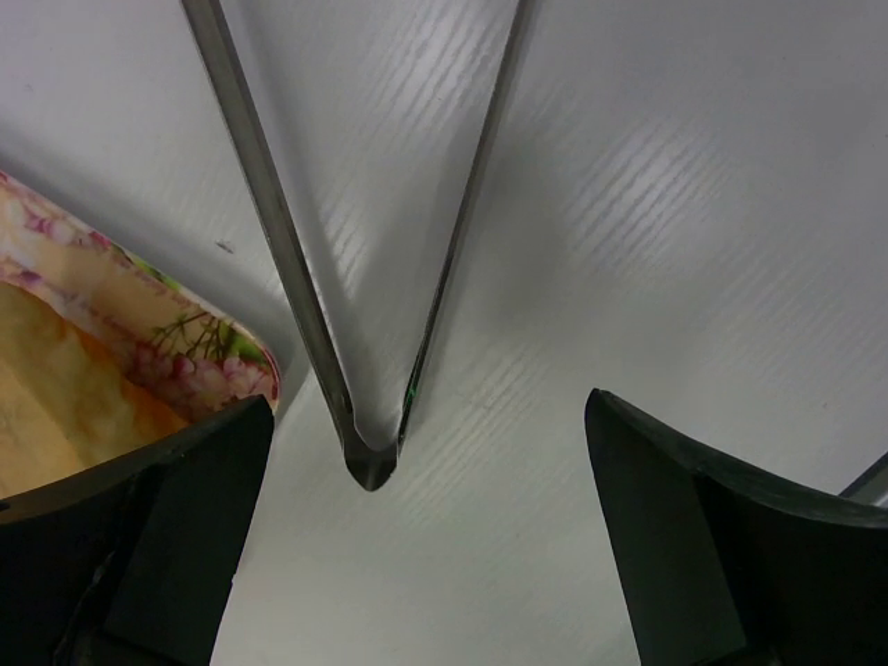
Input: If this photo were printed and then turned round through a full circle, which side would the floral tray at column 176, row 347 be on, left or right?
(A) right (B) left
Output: (B) left
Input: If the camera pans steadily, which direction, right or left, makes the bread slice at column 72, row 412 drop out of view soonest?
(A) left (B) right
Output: (B) right
